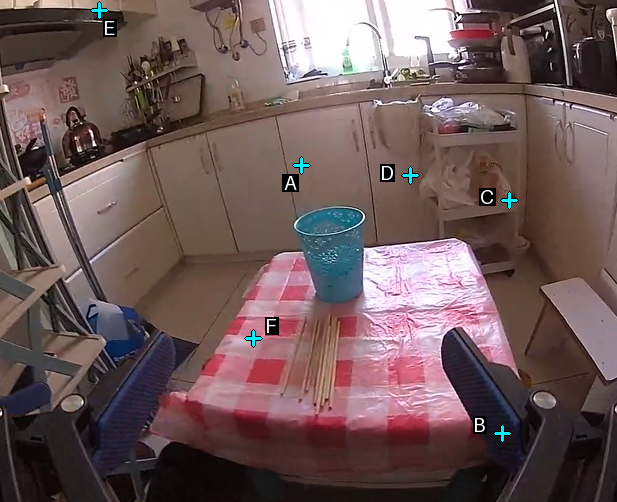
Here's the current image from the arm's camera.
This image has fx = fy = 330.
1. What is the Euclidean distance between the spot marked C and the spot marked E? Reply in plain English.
Roughly 2.159 meters in a straight line.
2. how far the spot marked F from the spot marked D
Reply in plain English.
Straight line: 1.077 meters.
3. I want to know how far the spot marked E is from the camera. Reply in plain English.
It's roughly 1.093 meters from the lens.
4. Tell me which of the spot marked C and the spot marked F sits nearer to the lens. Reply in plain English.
That's the spot marked F.
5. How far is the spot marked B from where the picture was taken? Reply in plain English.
About 0.067 meters.
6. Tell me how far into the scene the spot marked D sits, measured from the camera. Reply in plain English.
Estimated at 1.371 meters.
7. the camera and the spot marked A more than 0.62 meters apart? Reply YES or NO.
YES
